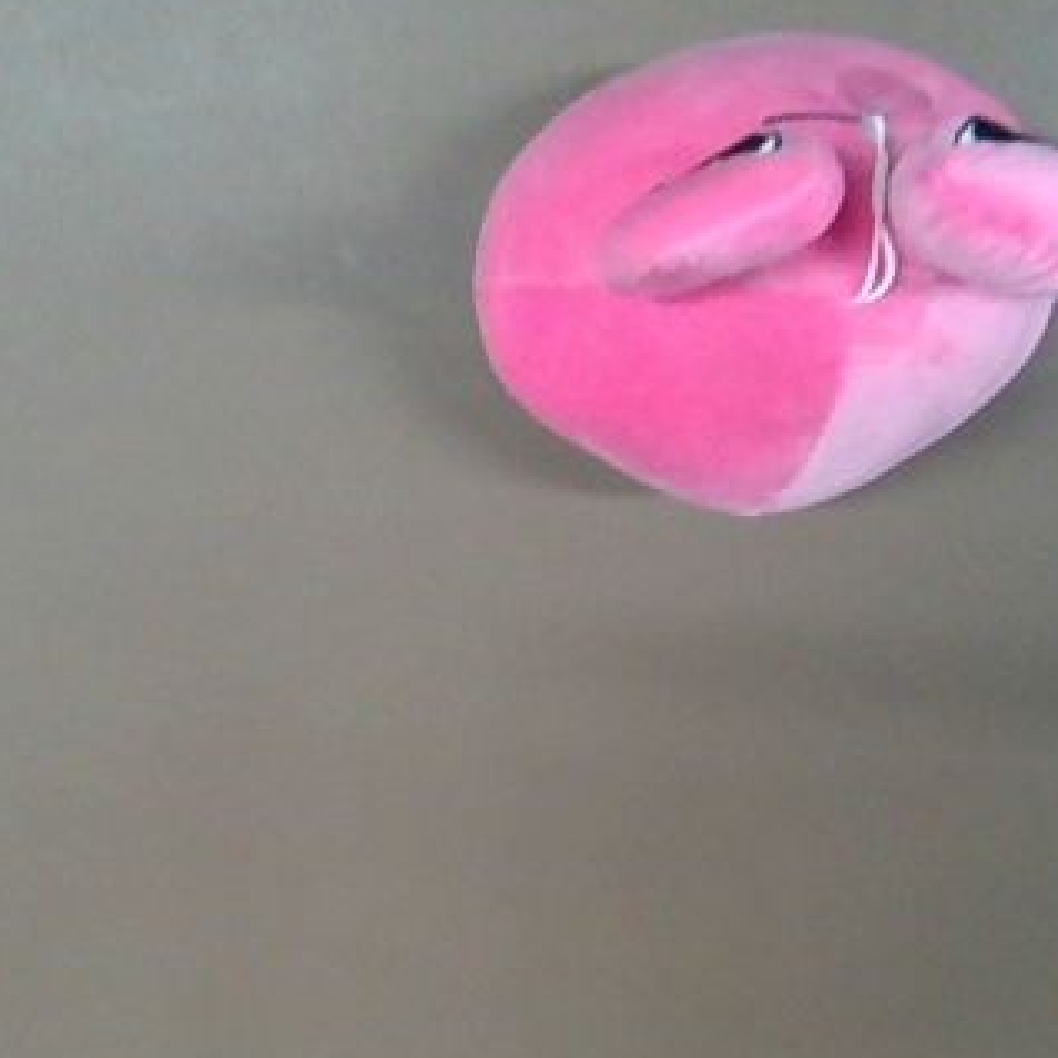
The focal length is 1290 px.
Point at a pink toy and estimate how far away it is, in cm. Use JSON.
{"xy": [743, 341], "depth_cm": 35.3}
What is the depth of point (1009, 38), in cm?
43.5
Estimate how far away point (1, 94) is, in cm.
48.1
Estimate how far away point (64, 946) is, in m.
0.62
